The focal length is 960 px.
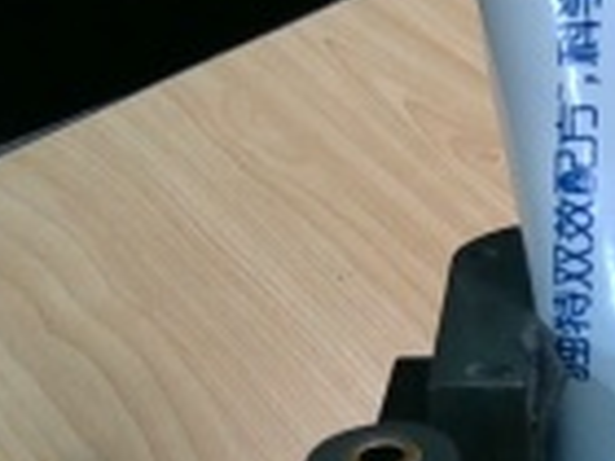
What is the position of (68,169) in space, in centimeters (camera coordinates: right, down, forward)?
(-10.6, -2.8, 48.1)

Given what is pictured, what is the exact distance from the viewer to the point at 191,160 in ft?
1.528

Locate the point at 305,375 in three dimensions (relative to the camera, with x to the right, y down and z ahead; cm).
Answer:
(0.1, 5.3, 35.7)

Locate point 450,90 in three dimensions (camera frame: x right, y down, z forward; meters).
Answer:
(0.070, -0.069, 0.465)

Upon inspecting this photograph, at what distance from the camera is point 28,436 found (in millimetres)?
367

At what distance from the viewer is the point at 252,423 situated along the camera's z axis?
347 mm

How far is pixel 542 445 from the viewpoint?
0.079m

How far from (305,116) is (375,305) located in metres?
0.132

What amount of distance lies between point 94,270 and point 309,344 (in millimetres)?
106

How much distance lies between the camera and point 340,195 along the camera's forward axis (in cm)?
42.6

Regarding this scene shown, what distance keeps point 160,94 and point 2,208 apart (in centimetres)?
9.5

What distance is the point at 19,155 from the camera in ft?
1.630

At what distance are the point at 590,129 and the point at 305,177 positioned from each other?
1.211 ft

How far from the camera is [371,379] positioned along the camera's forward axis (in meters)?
0.348

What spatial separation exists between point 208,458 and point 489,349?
0.906 feet

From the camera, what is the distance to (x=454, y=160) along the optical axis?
0.426 m

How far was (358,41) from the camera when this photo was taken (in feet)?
1.682
